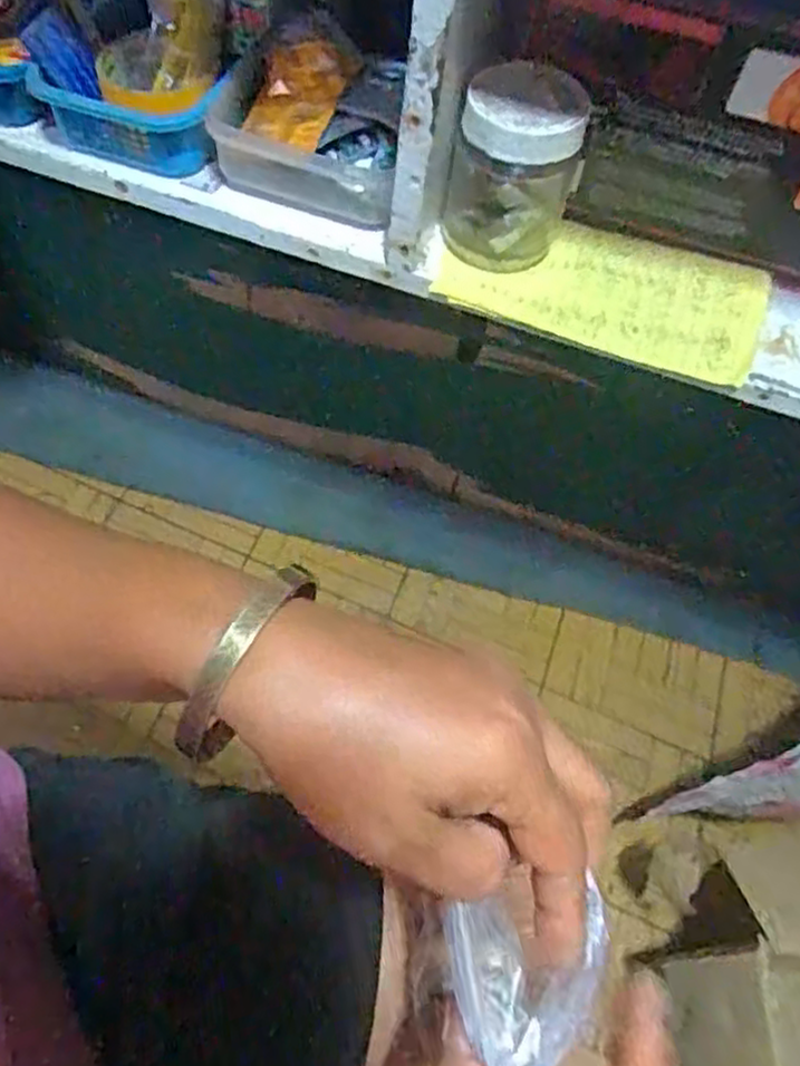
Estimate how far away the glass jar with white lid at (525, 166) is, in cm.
48.7
